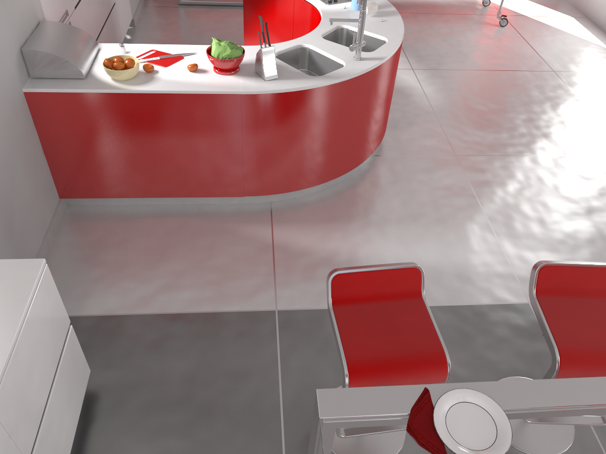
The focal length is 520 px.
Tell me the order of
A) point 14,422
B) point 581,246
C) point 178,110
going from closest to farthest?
point 14,422 → point 178,110 → point 581,246

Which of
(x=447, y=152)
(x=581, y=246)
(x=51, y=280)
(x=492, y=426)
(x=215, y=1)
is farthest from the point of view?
(x=215, y=1)

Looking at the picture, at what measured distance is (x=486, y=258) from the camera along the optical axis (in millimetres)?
3367

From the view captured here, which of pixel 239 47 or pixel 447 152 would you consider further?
pixel 447 152

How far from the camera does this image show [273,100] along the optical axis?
121 inches

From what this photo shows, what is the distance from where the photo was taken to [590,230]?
362cm

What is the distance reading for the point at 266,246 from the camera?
3343mm

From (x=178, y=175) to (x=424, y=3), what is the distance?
4.79 m

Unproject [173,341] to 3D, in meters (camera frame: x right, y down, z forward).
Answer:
(-0.69, 0.61, 2.79)

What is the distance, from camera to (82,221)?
342 cm

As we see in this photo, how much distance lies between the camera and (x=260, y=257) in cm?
327

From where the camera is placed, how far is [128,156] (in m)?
3.26

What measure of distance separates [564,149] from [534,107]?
685mm

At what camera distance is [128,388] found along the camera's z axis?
2.57m

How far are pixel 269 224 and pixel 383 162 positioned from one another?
3.75 feet

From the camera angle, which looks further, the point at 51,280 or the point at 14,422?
the point at 51,280

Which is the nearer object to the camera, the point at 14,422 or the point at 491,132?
the point at 14,422

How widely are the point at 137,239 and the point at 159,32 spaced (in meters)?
3.19

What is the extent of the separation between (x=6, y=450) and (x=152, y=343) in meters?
1.12

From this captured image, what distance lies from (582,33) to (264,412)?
6026 mm

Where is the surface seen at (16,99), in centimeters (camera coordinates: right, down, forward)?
(-154, -69, 283)

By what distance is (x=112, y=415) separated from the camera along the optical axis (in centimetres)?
247

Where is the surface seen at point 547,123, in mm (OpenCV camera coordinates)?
(2170, -916, 4653)
